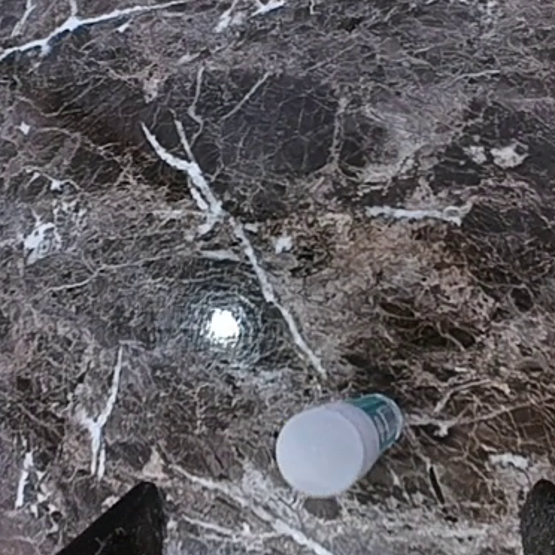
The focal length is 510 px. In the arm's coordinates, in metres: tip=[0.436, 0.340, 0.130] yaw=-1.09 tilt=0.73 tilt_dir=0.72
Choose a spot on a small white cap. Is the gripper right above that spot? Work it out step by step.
Small white cap: pixel (320, 446)
Spot straight below the gripper: (365, 487)
Offset right in the picture ≈ -0.011 m
Offset up in the picture ≈ 0.010 m
Picture right, in the arm's axes = (cos(yaw), sin(yaw)) = (cos(-1.09), sin(-1.09)) = (0.462, -0.887)
Picture up, in the arm's axes = (-sin(yaw), cos(yaw)) = (0.887, 0.462)
Move = offset right * picture right + offset up * picture up = -0.011 * (0.462, -0.887) + 0.010 * (0.887, 0.462) = (0.004, 0.014) m
Goal = tip + move = (0.436, 0.340) + (0.004, 0.014) = (0.440, 0.354) m
Length of the move = sqrt(0.004^2 + 0.014^2) = 0.015 m
Lined up (within 0.02 m)? 0.015 < 0.02, so yes
